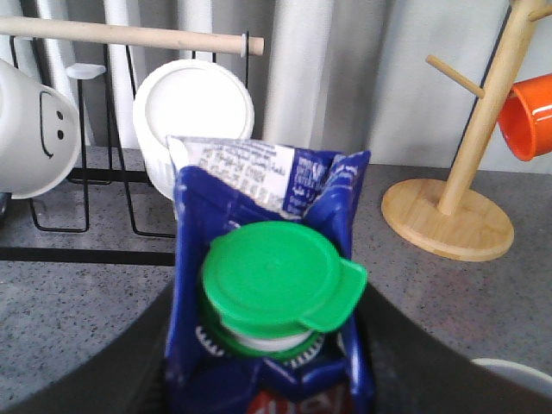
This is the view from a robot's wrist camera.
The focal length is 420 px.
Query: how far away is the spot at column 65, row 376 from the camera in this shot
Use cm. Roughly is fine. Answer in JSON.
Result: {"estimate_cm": 7}
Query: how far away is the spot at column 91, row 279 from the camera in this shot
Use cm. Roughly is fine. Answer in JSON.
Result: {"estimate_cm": 34}
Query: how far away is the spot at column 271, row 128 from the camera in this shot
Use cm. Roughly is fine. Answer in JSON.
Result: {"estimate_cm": 50}
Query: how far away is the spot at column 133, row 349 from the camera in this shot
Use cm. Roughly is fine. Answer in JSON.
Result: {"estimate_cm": 7}
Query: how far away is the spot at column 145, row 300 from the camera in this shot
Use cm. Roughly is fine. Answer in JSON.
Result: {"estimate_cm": 33}
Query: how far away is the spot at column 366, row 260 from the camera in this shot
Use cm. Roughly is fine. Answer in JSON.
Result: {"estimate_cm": 39}
